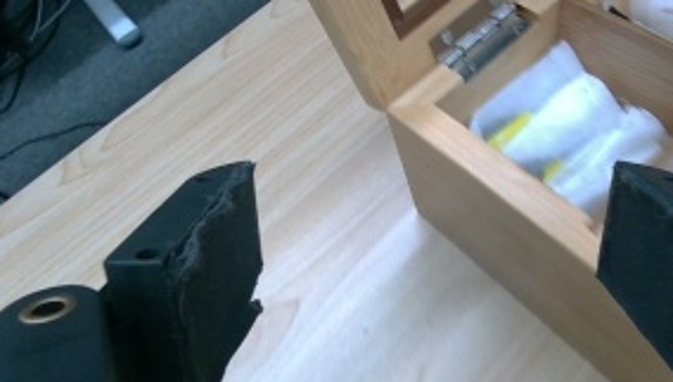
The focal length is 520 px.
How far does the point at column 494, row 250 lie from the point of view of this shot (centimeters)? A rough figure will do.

In this image, the depth of the point at column 494, row 250 is roughly 19 centimeters.

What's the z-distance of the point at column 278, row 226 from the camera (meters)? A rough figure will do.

From the lens, the point at column 278, row 226 is about 0.26 meters away.

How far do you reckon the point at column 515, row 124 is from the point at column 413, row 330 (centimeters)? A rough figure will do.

A straight line from the point at column 515, row 124 to the point at column 413, row 330 would be 9 centimeters long.

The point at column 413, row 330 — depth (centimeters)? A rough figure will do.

The depth of the point at column 413, row 330 is 21 centimeters.

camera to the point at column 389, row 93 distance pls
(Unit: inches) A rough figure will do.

The point at column 389, row 93 sits 7 inches from the camera.

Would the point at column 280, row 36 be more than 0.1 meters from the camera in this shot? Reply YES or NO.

YES.

